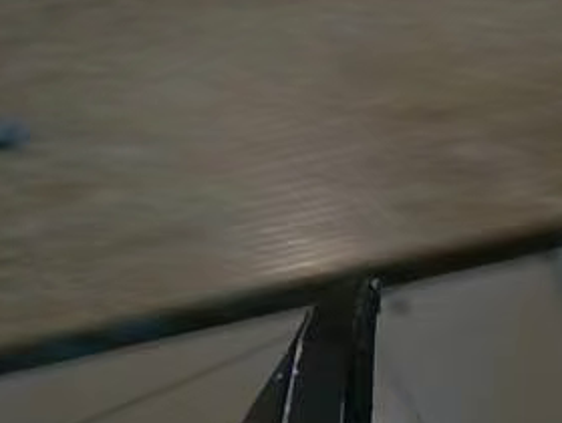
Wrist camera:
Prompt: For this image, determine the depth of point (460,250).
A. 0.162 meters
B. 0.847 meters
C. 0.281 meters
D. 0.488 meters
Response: A

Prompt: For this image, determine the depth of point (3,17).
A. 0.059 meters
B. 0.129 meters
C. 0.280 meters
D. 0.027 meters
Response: C

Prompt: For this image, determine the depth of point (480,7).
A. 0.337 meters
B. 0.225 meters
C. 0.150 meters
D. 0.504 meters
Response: B

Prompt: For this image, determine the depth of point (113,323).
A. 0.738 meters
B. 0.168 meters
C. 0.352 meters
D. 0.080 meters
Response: B

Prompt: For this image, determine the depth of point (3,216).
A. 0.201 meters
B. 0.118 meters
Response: A

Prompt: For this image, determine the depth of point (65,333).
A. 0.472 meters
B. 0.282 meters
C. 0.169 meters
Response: C

